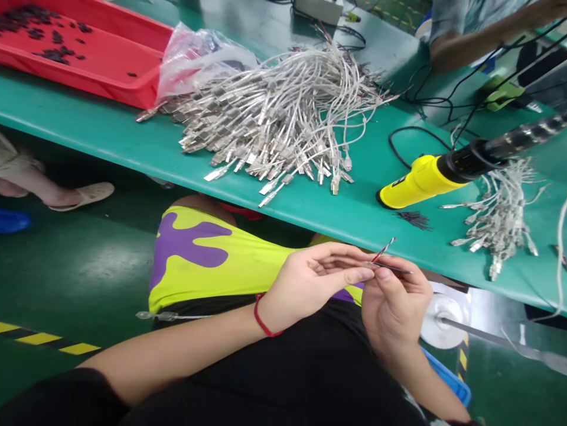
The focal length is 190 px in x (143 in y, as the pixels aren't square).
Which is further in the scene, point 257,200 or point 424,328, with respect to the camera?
point 424,328

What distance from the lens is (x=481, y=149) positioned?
204 millimetres

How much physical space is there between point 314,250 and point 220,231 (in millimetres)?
293

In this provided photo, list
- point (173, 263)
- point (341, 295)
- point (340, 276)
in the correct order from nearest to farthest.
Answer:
point (340, 276)
point (341, 295)
point (173, 263)

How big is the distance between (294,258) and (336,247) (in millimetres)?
50

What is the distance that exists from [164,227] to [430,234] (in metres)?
0.61

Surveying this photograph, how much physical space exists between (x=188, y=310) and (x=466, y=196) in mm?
732

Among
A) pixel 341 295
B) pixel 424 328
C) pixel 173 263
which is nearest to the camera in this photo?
pixel 341 295

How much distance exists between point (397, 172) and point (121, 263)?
1.30 metres

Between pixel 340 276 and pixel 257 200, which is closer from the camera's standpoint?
pixel 340 276

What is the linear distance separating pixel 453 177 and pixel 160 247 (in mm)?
565

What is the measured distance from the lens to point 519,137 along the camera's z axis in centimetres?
16.5

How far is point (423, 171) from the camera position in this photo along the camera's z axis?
0.27m

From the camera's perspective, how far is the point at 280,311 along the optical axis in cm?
19.1

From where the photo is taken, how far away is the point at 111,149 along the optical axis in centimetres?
38.9

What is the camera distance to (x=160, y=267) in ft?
1.35

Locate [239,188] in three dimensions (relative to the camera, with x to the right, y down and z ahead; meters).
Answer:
(-0.081, -0.063, 0.376)

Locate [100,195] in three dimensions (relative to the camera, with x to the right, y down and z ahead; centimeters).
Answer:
(-88.6, -11.9, 109.1)

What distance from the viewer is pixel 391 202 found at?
363 millimetres

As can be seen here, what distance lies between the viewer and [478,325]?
1.04m

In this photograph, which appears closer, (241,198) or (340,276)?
(340,276)

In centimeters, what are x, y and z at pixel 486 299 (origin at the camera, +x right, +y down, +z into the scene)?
(149.8, 85.2, 114.3)

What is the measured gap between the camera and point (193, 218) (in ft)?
1.49
